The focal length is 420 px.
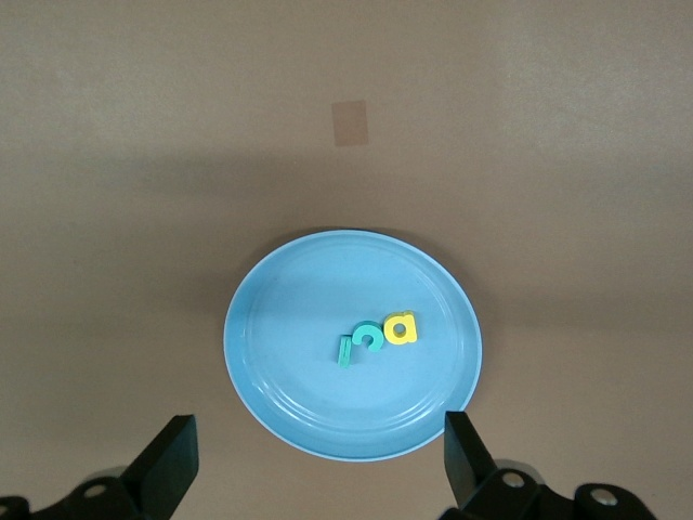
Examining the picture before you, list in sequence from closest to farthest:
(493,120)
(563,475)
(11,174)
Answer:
(493,120), (11,174), (563,475)

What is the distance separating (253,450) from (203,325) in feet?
0.422

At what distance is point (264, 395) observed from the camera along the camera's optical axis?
0.349 m

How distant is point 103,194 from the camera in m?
0.322

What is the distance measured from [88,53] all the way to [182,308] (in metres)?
0.197

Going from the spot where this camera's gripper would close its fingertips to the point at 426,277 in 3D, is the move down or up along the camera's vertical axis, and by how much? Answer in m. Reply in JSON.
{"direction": "up", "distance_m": 0.052}

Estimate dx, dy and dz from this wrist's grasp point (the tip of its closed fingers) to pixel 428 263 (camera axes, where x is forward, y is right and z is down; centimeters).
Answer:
(13.8, 6.7, -6.3)

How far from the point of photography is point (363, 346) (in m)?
0.340

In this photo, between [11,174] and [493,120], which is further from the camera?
[11,174]

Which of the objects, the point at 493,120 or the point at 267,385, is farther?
the point at 267,385

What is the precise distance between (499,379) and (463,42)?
0.835 ft

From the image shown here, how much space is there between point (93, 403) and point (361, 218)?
30.0 cm

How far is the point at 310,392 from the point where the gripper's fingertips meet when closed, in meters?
0.198

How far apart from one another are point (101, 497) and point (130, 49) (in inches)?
11.65

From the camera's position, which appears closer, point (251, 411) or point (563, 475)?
point (251, 411)

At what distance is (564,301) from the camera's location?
0.320 metres

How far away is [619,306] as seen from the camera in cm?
31.8

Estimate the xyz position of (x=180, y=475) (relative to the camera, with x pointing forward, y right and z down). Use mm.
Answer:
(134, -55, 68)

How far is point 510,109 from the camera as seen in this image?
284 millimetres

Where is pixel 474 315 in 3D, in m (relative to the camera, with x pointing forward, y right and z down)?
(0.301, 0.090, 0.037)

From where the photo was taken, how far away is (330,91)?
11.37 inches

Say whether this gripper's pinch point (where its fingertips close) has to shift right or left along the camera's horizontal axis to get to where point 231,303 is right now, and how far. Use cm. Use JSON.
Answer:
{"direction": "left", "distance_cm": 7.9}

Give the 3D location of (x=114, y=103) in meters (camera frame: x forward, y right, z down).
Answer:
(0.302, -0.171, -0.117)

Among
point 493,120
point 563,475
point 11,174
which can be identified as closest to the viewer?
point 493,120

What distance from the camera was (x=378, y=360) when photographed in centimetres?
34.2

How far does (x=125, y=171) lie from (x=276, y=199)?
0.386 ft

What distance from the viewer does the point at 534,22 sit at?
10.52 inches
